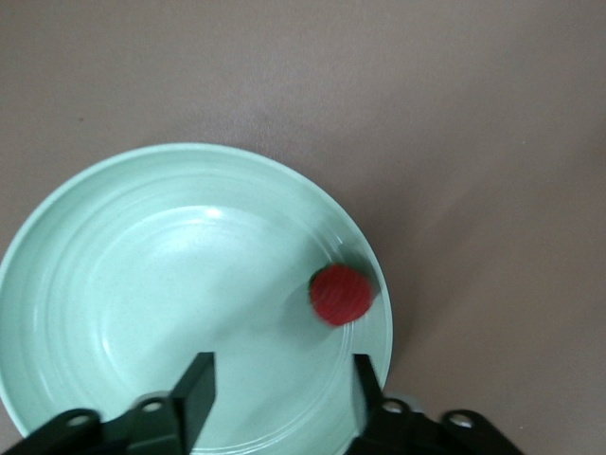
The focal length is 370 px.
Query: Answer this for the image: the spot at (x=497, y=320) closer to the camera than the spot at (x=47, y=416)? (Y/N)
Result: N
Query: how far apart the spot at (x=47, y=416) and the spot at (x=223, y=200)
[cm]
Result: 14.5
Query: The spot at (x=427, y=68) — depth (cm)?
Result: 19.8
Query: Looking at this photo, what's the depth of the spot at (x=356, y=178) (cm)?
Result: 20.3
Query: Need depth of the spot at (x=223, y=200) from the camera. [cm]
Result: 19.0
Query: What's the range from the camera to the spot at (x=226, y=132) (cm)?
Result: 19.5
